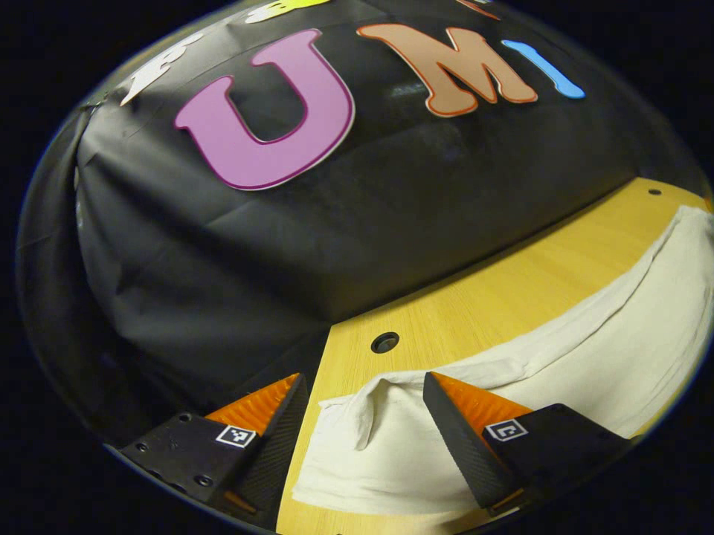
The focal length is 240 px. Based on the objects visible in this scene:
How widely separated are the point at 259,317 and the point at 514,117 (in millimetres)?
689

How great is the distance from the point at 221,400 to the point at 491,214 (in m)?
0.775

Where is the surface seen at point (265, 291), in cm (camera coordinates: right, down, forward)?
(-17.7, 5.2, 43.7)

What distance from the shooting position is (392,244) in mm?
410

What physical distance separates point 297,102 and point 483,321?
47.9cm

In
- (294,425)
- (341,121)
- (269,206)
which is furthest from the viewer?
(269,206)

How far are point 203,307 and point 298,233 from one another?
26.8 centimetres

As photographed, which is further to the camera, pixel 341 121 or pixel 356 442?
pixel 341 121

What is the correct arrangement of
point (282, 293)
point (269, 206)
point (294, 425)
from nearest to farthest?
point (294, 425) → point (269, 206) → point (282, 293)

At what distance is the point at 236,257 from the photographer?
15.69 inches

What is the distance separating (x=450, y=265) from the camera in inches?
17.10

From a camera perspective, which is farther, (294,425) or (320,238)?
(320,238)

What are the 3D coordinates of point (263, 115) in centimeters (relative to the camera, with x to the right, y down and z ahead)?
(-15.2, -27.8, 28.7)

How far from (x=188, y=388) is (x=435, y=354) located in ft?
1.867

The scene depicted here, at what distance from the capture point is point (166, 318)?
38.2cm

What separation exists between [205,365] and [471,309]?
1.856ft

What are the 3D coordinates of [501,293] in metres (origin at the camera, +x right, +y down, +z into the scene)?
(0.239, 0.048, 0.340)

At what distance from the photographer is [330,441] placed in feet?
0.706

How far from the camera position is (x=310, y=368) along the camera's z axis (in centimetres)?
48.1

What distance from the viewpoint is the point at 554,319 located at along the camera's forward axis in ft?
0.720

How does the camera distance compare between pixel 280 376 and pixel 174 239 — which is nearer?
pixel 174 239

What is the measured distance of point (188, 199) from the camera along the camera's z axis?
0.337 metres

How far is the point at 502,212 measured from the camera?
381mm
